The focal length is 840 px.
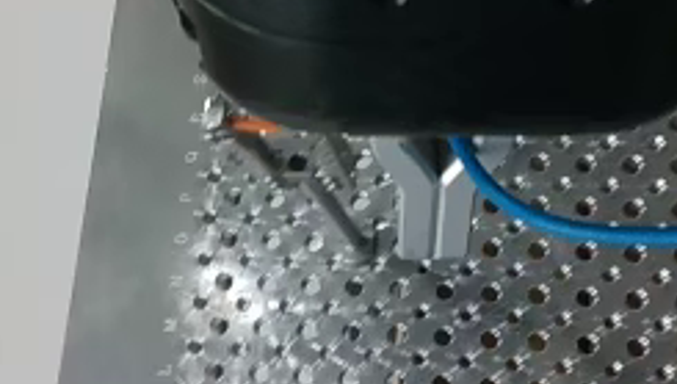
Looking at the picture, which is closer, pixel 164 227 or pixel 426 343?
pixel 426 343

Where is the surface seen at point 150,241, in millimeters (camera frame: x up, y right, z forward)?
(-23, -87, 395)

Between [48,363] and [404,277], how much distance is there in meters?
0.176

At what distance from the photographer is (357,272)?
375mm

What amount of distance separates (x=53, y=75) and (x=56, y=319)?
0.420 ft

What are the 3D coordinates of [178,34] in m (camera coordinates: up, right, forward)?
(0.079, -0.080, 0.423)

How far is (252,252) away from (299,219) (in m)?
0.026

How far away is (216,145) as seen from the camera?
1.319 ft

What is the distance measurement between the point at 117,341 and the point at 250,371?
0.064 m

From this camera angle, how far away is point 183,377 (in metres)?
0.376

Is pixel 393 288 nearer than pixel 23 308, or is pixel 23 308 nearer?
pixel 393 288

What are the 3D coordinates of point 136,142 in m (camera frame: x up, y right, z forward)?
(0.024, -0.097, 0.410)

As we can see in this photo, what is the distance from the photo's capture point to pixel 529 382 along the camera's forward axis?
35.1 cm

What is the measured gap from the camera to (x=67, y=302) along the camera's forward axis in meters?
0.411

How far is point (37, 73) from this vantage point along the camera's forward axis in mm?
449

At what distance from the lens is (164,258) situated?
39.2cm

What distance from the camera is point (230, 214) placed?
392 millimetres

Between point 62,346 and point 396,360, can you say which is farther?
point 62,346

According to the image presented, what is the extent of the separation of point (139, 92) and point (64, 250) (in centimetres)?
8.6

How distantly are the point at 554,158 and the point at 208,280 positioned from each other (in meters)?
0.166

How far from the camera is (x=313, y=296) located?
0.375 meters
